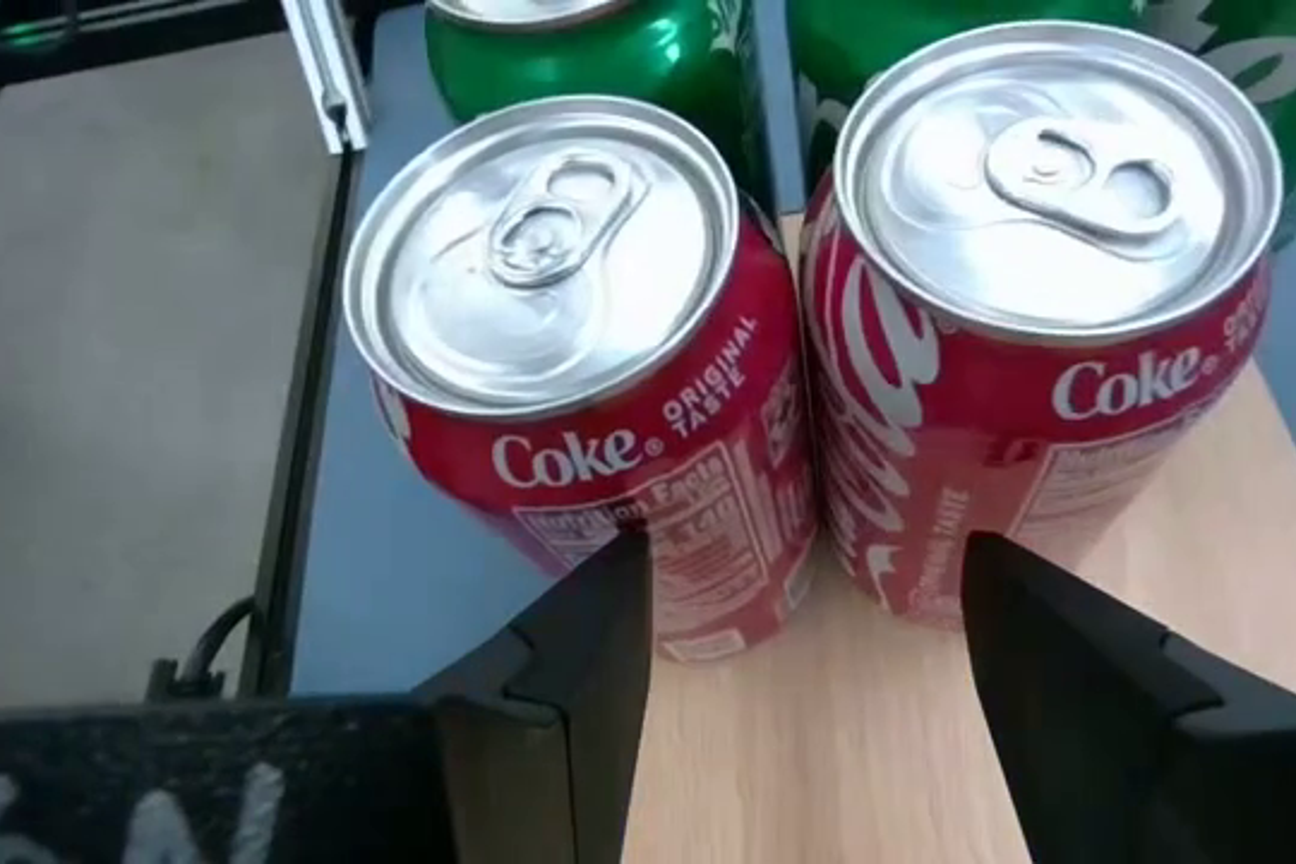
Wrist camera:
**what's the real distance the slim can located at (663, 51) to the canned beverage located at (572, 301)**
It comes to 60 millimetres.

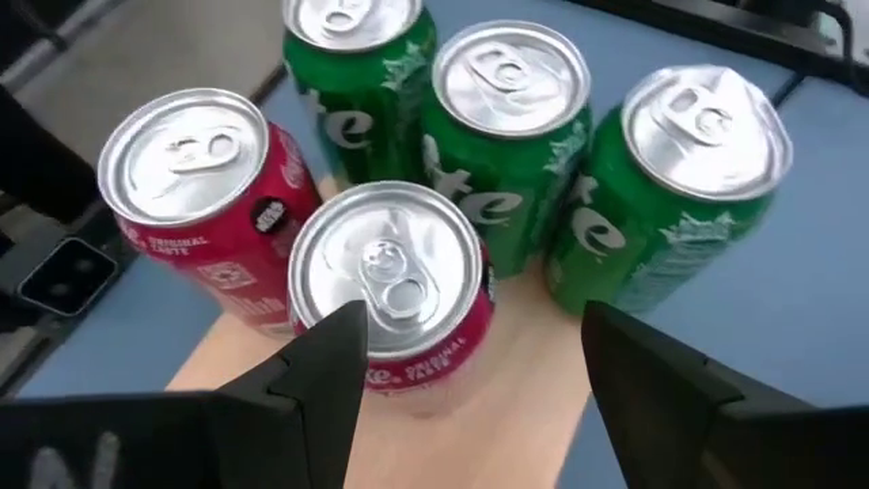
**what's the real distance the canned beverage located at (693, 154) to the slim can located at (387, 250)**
It comes to 99 millimetres.

